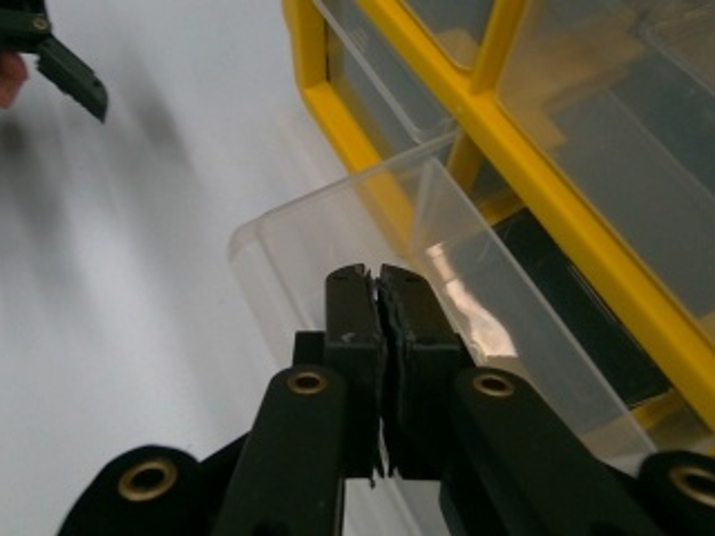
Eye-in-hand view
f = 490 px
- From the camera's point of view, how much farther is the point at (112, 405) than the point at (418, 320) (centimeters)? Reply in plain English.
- It's 14.8 cm deeper.
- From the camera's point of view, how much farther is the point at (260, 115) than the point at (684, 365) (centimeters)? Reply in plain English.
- It's 18.5 cm deeper.
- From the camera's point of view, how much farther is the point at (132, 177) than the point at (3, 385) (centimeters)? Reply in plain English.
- It's 5.7 cm deeper.
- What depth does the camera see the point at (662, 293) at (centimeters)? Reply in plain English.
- I'd estimate 13.3 cm.
